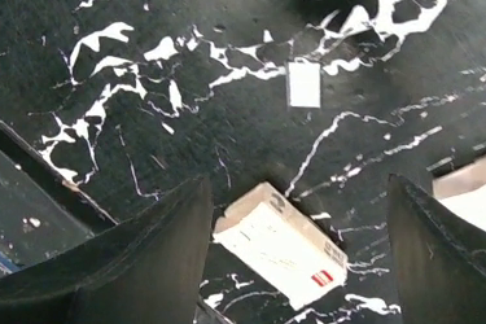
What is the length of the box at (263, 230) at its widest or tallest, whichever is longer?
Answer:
approx. 59 millimeters
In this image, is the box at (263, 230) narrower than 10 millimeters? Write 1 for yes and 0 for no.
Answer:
0
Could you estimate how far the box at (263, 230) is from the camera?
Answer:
approx. 214 millimeters
